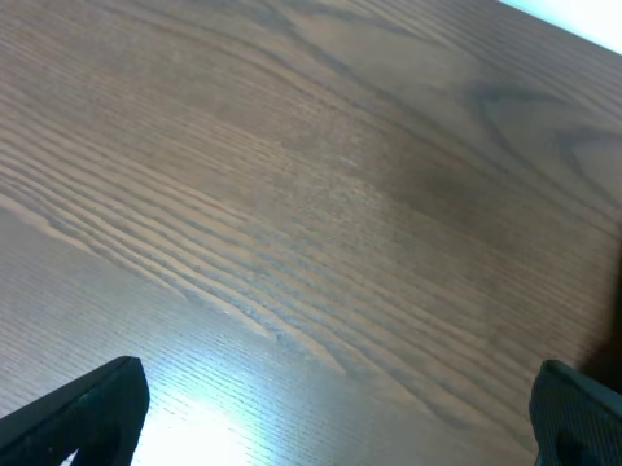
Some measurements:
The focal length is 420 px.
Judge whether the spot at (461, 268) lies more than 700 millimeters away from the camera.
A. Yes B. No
B. No
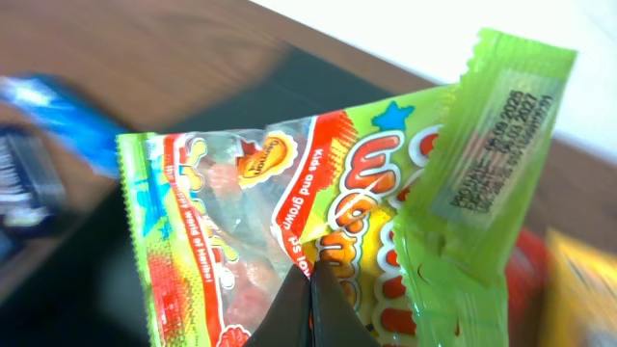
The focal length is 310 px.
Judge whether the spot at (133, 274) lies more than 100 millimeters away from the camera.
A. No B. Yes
B. Yes
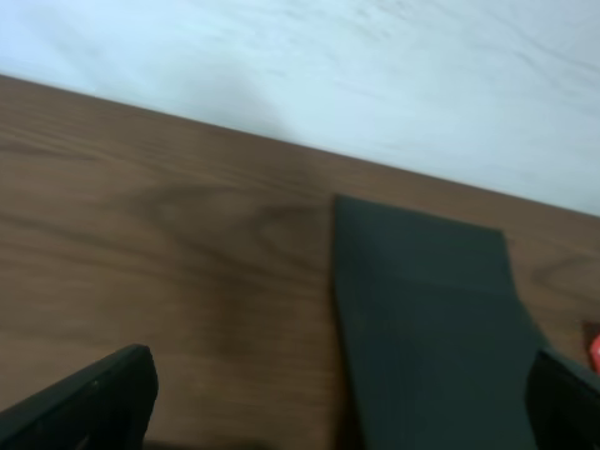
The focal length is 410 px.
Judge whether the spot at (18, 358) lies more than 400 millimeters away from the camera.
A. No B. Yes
A. No
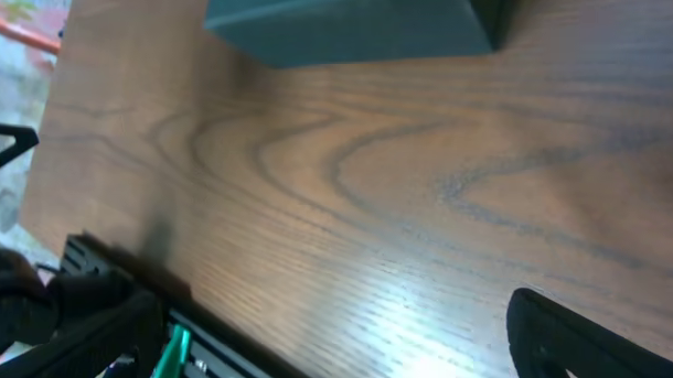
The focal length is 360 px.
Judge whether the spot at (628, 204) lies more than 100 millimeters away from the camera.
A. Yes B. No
A. Yes
